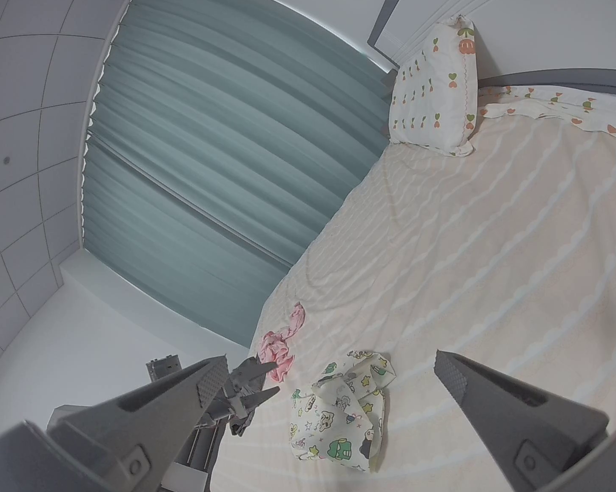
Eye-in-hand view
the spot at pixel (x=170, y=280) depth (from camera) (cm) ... 231
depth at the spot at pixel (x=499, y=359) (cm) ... 20
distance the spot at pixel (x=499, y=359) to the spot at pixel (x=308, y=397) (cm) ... 43
